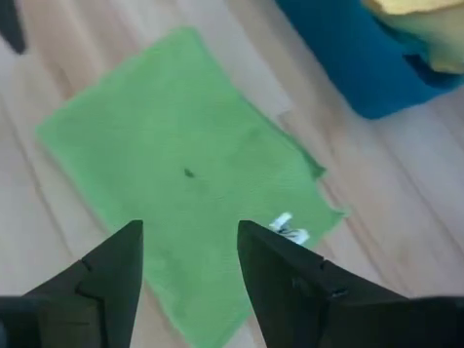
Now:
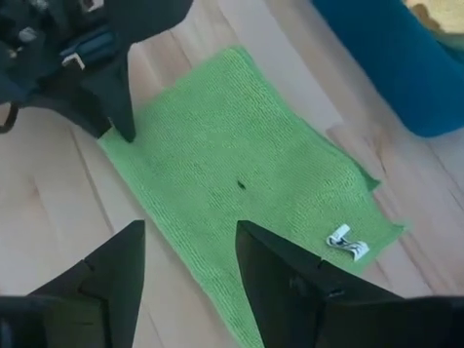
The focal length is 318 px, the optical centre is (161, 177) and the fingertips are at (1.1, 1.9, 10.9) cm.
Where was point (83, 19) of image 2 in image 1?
out of view
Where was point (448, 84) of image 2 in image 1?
[389, 65]
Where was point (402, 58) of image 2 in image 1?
[346, 40]
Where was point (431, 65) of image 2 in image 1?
[372, 47]
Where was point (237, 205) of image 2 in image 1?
[185, 194]
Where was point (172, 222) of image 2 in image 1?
[118, 215]
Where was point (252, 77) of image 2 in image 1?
[202, 60]
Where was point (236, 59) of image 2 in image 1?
[185, 41]
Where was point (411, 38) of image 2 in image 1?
[354, 19]
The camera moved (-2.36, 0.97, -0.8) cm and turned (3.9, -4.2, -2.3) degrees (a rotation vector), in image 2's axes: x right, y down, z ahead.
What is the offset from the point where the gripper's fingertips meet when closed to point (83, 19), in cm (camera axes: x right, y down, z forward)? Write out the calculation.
Match in image 1: out of view, so can't triangulate
Depth ≈ 18.5 cm
Right of the camera = (x − centre x) × depth / focal length = (83 − 161) × 18.5 / 318 = -4.5 cm
Down from the camera = (y − centre y) × depth / focal length = (19 − 177) × 18.5 / 318 = -9.2 cm
From the fingertips = (right, down, depth) − fingertips = (-4.5, -9.2, 18.5) − (1.1, 1.9, 10.9) = (-5.6, -11.1, 7.6) cm
Between the fingers? no
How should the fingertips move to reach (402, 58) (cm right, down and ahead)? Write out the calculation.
Match in image 1: (346, 40)
Lens distortion: small
Without the rotation = (346, 40) rotated by (-3.9, 4.2, 2.3) degrees = (378, 67)
Disparity in x = 378 − 402 = -24 px
Pixels from centre = 378 − 161 = 217 px
Depth = (focal length × move right − pixels from centre × move ahead) / disparity = (318 × (-2.36) − 217 × (-0.8)) / (-24) = (-750.48 − (-173.6)) / (-24) = -576.88 / (-24) = 24.0 cm
Right of the camera ≈ 18.4 cm
Down from the camera ≈ -9.1 cm
From the fingertips = (right, down, depth) − fingertips = (18.4, -9.1, 24.0) − (1.1, 1.9, 10.9) = (17.3, -11.0, 13.1) cm
Between the fingers? no
